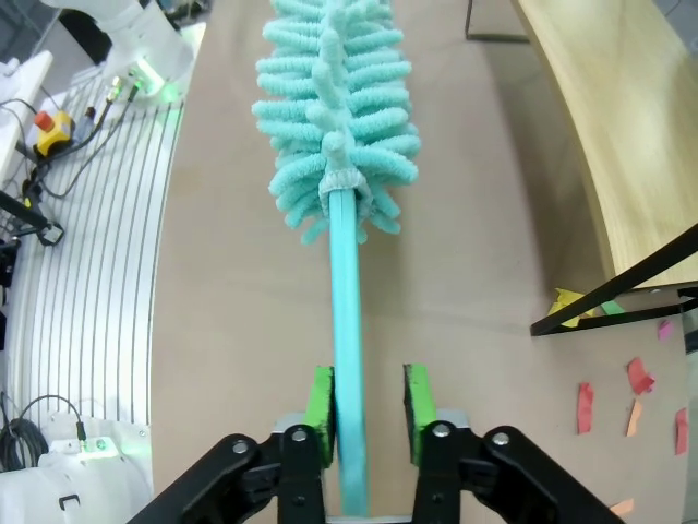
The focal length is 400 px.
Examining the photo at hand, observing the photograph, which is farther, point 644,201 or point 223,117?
point 223,117

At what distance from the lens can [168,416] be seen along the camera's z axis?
1.211 feet

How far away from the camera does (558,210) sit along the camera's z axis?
0.38m

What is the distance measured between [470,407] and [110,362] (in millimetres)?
530

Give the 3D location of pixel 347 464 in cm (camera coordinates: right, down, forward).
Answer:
(0.0, 6.5, 12.2)

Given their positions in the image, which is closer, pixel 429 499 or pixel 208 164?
pixel 429 499

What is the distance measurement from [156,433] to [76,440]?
0.27 metres

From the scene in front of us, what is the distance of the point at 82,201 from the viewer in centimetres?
63.8

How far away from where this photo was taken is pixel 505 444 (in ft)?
0.30

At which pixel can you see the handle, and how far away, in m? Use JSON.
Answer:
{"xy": [347, 329], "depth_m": 0.129}

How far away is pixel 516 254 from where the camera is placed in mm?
373

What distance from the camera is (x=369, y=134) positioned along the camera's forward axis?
13.8 centimetres

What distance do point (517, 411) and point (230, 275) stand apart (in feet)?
1.05

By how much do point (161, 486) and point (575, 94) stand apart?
0.53m

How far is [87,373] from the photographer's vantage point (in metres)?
0.54

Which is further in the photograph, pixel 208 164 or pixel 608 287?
pixel 208 164

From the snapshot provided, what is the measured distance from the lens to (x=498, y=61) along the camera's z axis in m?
0.45

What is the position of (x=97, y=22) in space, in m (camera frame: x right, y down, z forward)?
(-0.446, -0.444, 0.500)
